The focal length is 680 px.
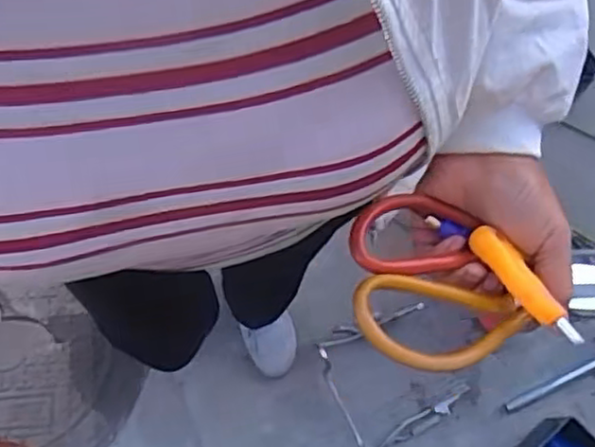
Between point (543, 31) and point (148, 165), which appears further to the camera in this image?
point (543, 31)

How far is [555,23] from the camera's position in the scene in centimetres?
38.8

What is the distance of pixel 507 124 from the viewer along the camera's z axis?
391 millimetres

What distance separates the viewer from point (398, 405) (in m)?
1.346

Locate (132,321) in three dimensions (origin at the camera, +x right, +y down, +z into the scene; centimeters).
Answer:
(-21.6, 12.9, 90.0)

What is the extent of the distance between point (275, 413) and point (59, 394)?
1.403 ft

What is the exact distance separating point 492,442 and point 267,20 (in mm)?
1258

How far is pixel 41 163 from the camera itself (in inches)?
9.78

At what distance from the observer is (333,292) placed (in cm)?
134.7

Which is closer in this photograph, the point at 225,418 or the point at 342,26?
the point at 342,26

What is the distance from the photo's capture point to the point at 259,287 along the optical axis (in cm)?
127.8

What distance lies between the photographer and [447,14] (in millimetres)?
247

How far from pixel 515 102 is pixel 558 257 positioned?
9.3 cm

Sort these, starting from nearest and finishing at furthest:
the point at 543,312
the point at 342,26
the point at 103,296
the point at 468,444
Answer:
the point at 342,26
the point at 543,312
the point at 103,296
the point at 468,444

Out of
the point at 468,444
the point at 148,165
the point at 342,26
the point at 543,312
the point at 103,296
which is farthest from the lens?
the point at 468,444

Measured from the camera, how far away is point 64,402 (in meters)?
1.345

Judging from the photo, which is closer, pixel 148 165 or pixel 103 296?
pixel 148 165

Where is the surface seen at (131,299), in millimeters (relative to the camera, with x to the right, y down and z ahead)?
(-220, 101, 907)

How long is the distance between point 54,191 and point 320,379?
115.3cm

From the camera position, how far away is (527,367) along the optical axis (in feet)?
4.636

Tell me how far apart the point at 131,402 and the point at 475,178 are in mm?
1122

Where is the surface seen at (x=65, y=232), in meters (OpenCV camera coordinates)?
(-0.093, 0.004, 0.275)

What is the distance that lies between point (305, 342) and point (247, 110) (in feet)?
3.801
